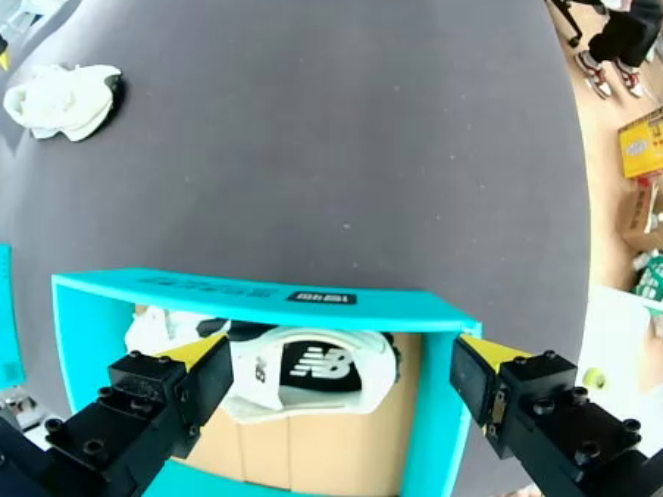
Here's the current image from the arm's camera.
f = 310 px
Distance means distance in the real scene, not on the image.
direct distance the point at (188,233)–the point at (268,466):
317 millimetres
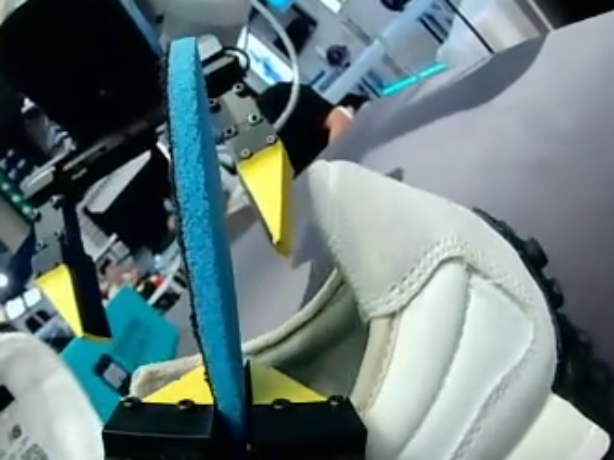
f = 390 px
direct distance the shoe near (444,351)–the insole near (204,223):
59 millimetres
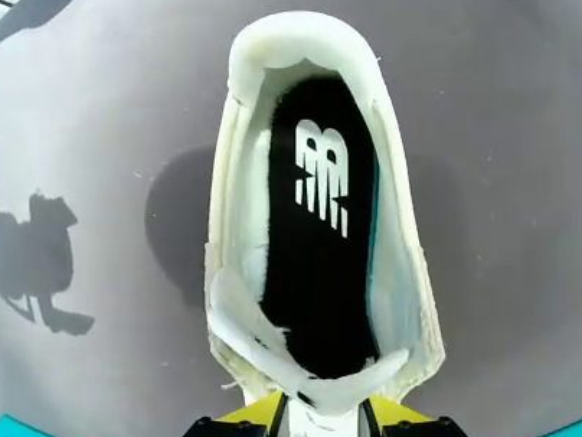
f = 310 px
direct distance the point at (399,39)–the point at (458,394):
285 millimetres
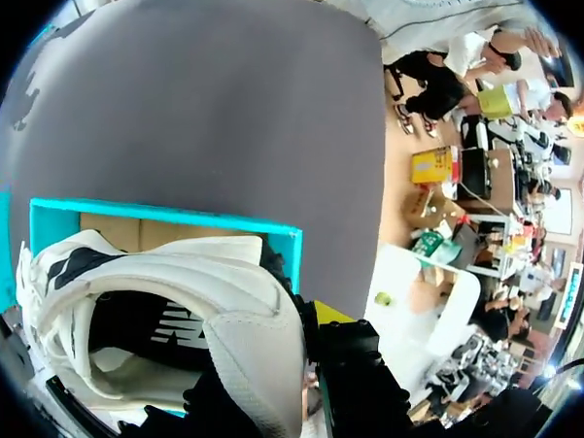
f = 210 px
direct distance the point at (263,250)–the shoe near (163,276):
67 millimetres
